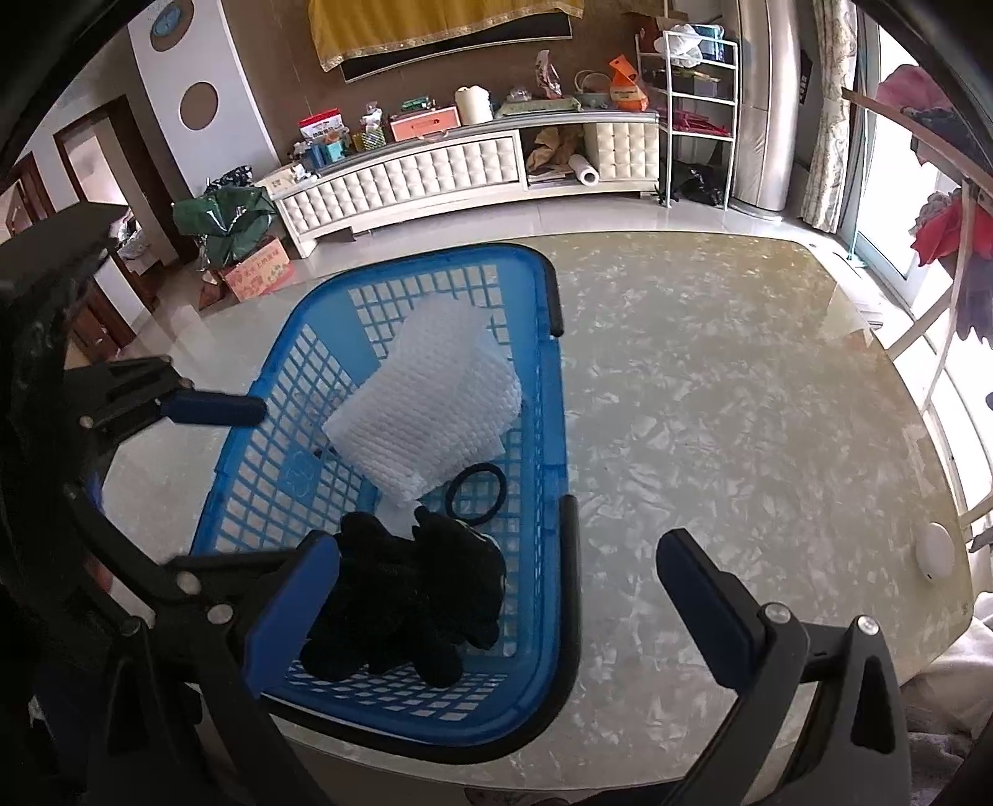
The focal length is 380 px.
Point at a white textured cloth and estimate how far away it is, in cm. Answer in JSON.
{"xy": [435, 407], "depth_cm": 23.6}
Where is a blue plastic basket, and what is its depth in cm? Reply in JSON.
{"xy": [280, 485], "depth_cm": 20.6}
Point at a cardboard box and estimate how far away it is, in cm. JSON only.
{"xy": [264, 273], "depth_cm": 140.6}
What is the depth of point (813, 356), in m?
0.298
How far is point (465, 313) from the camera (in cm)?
24.1
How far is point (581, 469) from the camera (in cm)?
27.7
